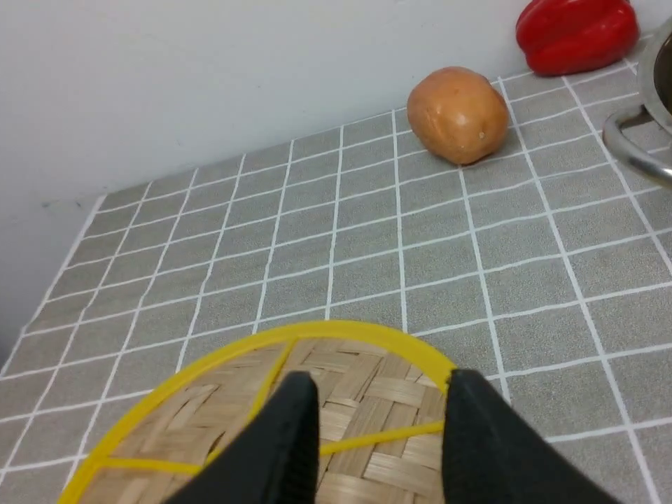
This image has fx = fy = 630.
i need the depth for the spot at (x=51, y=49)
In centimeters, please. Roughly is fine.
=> 51 cm
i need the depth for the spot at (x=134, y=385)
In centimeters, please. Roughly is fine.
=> 37 cm
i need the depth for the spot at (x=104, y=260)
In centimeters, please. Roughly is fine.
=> 51 cm
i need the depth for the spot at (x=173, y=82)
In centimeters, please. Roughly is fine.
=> 53 cm
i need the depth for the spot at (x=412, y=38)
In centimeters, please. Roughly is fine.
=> 50 cm
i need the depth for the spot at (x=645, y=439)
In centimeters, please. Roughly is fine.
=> 24 cm
